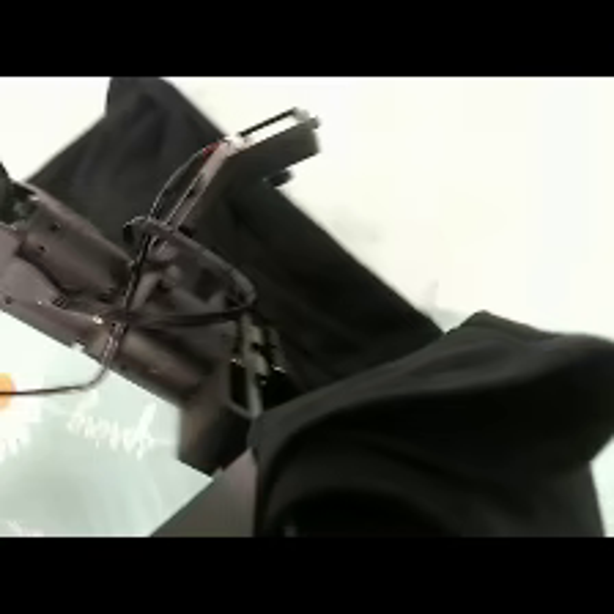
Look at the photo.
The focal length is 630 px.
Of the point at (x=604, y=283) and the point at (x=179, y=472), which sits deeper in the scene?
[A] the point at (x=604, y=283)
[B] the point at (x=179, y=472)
[B]
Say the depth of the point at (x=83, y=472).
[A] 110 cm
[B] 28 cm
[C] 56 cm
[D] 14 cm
[C]
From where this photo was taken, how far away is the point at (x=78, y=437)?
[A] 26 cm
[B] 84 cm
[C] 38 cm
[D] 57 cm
[D]
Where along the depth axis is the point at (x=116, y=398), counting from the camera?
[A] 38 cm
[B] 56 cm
[B]
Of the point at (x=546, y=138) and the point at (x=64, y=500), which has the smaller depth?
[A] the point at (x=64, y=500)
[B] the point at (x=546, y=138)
[B]
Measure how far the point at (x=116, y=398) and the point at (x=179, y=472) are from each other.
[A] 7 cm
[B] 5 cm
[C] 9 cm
[C]
